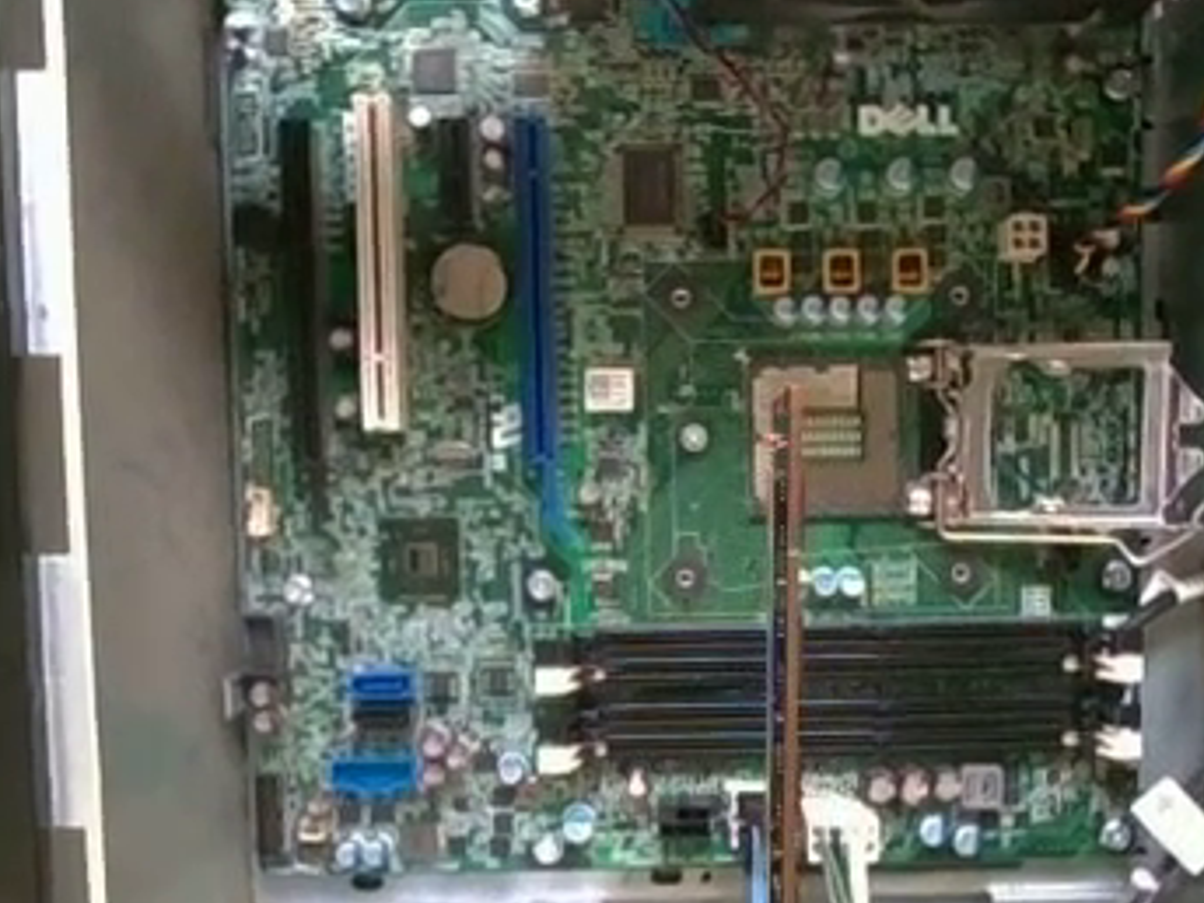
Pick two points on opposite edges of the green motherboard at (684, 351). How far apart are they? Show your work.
Physical size ≈ 22.8 cm
Edge pixels: (681, 20), (691, 867)
Apparent size = √((691 - 681)² + (867 - 20)²) = 847 px
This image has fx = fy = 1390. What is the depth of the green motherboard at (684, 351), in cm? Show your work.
Distance = focal length · physical size / apparent size = 1390 · 22.8 / 847 = 37.4 cm
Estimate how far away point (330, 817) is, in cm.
37.8
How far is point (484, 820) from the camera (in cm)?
38.2
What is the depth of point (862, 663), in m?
0.375
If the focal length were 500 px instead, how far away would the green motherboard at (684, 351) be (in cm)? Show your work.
Distance = focal length · physical size / apparent size = 500 · 22.8 / 847 = 13.5 cm
